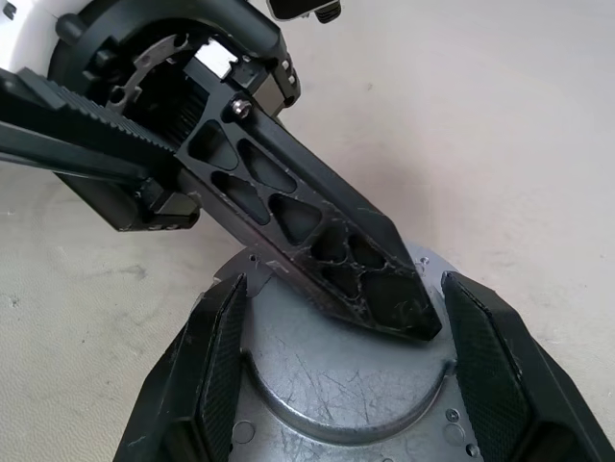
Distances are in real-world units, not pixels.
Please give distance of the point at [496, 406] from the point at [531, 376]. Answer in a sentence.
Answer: The distance from the point at [496, 406] to the point at [531, 376] is 10mm.
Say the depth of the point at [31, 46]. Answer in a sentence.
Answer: The point at [31, 46] has a depth from the camera of 84mm.
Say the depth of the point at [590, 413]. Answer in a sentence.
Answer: The point at [590, 413] lies at roughly 62mm from the camera.
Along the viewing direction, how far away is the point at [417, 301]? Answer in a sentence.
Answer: The camera is separated from the point at [417, 301] by 92mm.
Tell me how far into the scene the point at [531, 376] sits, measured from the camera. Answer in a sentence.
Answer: The point at [531, 376] is at a depth of 66mm.
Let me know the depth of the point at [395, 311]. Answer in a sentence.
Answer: Relative to the camera, the point at [395, 311] sits at a depth of 93mm.
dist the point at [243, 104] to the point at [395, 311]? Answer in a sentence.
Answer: The distance from the point at [243, 104] to the point at [395, 311] is 62mm.
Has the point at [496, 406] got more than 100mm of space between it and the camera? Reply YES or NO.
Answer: NO
